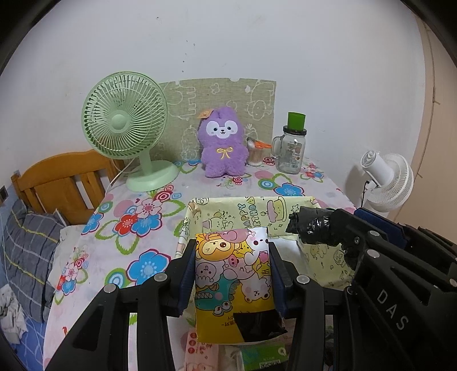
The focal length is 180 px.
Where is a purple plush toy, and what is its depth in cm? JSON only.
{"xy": [221, 133], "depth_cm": 47.3}
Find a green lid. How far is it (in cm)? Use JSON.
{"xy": [296, 120], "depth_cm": 43.6}
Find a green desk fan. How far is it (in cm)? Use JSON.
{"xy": [124, 115], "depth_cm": 28.9}
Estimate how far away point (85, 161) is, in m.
0.501
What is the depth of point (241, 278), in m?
0.093
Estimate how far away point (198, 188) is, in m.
0.459
